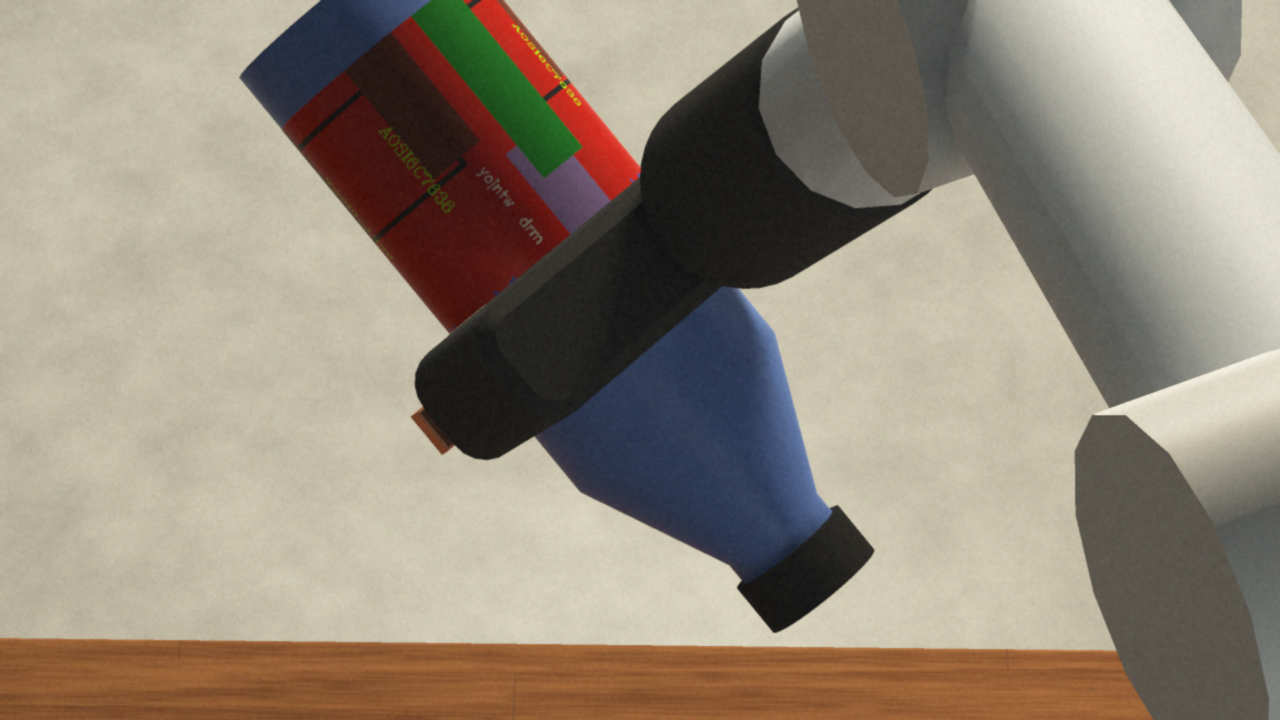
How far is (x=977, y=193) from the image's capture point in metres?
2.347

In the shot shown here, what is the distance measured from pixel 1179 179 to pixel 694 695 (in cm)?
57.9

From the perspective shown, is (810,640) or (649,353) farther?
(810,640)

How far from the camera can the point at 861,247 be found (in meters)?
2.320

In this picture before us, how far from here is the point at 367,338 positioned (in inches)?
89.66

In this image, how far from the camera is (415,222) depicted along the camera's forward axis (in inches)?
33.11

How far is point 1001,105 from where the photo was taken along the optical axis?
0.584 metres

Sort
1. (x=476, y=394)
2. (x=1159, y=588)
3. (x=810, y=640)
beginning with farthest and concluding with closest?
1. (x=810, y=640)
2. (x=476, y=394)
3. (x=1159, y=588)

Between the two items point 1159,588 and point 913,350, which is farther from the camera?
point 913,350

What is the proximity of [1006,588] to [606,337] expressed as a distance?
143.9 cm

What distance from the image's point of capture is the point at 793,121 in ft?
2.235

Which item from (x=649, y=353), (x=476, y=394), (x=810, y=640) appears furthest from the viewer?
(x=810, y=640)

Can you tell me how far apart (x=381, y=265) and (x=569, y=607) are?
27.5 cm

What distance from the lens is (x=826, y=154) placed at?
2.225 feet

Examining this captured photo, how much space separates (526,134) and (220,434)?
55.77 inches

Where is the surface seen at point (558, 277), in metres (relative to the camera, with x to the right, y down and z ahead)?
(-0.016, -0.016, 0.751)

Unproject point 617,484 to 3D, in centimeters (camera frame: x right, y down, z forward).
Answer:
(-0.5, 2.8, 84.9)

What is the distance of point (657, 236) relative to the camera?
2.479 feet

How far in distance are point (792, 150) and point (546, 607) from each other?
1486 millimetres

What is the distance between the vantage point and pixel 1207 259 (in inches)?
20.73

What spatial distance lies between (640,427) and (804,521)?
0.046 metres

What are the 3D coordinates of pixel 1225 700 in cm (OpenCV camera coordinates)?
(7.5, 4.4, 48.8)

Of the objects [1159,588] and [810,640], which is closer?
[1159,588]
